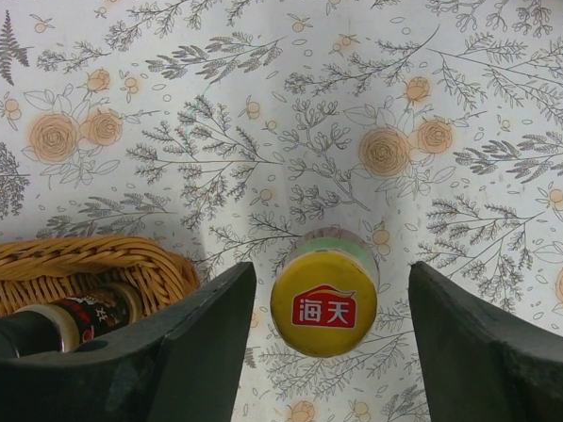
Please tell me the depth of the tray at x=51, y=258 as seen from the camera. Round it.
About 11 inches.
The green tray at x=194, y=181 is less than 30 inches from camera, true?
Not in frame.
